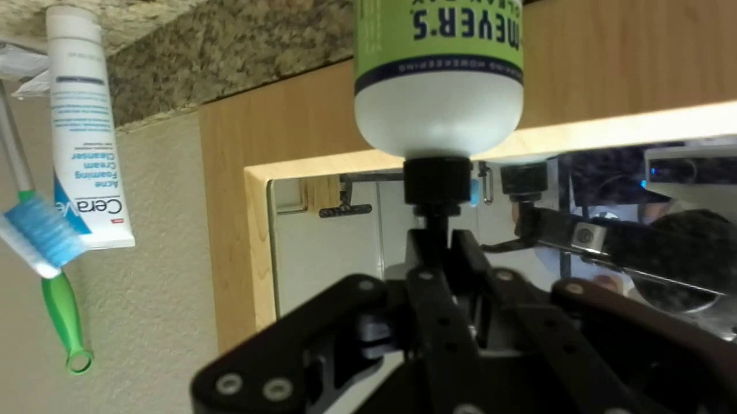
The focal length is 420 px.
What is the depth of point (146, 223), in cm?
45.5
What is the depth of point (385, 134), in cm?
16.5
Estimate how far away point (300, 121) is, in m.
0.29
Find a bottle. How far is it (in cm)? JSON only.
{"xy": [439, 108], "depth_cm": 15.3}
